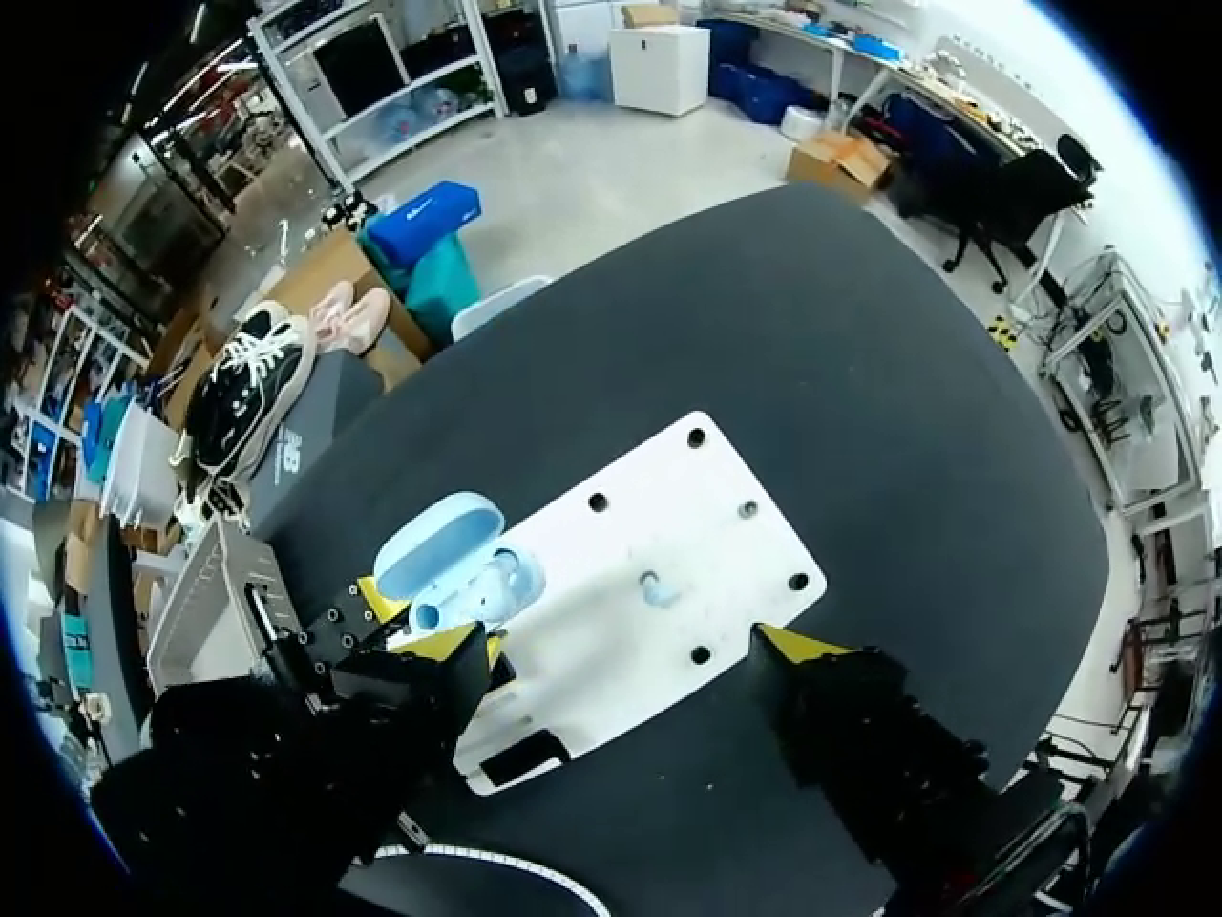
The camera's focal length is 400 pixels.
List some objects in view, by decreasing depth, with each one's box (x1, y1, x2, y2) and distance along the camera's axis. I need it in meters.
blue box: [367, 181, 481, 267], 0.883 m
cardboard box: [267, 229, 435, 361], 0.754 m
gray shoe box: [248, 350, 382, 531], 0.503 m
white plastic board: [454, 413, 827, 795], 0.257 m

